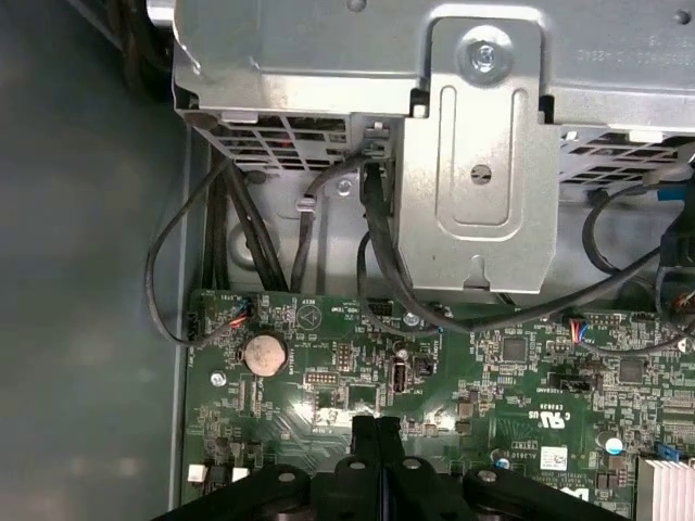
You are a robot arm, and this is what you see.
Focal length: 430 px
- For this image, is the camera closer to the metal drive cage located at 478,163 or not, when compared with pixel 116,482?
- yes
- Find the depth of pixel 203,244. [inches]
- Approximately 9.0 inches.
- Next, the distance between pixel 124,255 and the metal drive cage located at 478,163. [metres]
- Somewhere around 0.127 metres.
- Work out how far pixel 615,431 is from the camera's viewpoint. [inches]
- Around 8.3 inches.
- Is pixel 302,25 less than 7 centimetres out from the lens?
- no
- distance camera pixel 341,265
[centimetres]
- I'd say 22.8 centimetres.
